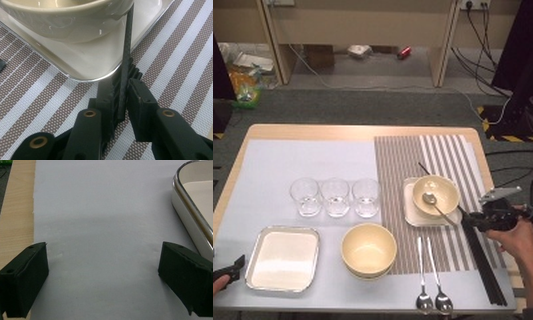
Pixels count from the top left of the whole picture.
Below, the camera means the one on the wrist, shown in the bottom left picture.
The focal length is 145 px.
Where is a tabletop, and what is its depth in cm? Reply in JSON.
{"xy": [101, 210], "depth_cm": 13.7}
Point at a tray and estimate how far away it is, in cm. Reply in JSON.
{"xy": [200, 222], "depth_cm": 9.8}
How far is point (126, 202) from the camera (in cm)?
14.2
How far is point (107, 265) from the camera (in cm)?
10.9
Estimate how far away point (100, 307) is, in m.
0.094
